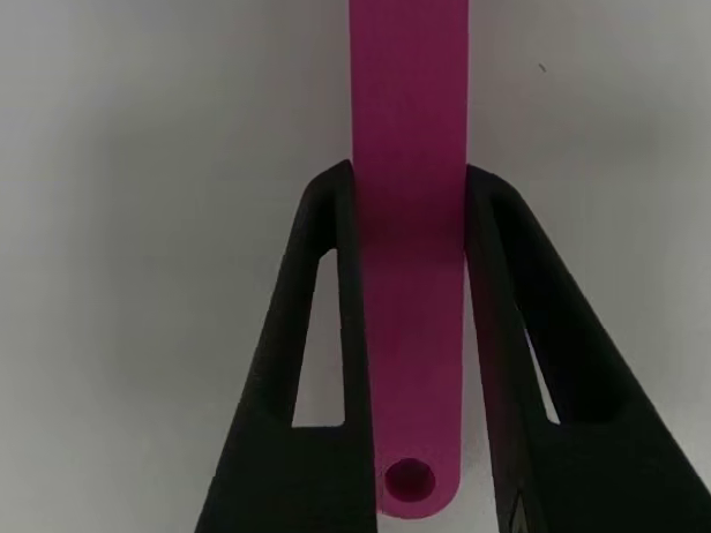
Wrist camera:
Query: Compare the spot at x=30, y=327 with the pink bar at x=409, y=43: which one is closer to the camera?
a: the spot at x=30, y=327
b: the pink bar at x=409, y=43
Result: b
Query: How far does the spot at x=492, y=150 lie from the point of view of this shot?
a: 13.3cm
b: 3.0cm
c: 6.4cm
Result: a
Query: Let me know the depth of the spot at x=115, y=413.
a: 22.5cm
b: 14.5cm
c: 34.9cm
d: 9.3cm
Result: b
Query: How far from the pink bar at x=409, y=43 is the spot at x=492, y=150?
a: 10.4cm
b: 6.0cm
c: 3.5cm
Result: c
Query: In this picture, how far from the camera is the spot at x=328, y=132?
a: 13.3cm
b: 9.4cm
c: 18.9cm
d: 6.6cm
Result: a
